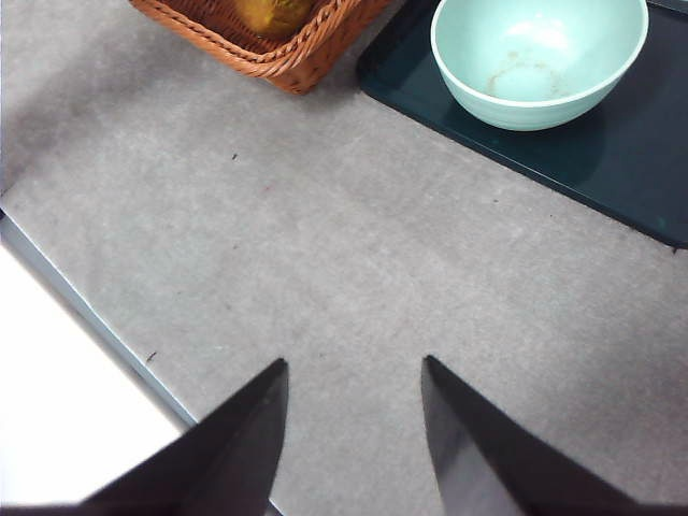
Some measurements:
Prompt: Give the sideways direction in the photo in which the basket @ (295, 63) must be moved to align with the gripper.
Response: right

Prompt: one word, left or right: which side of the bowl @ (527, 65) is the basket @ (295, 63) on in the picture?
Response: left

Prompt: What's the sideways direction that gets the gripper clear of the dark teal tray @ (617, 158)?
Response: left

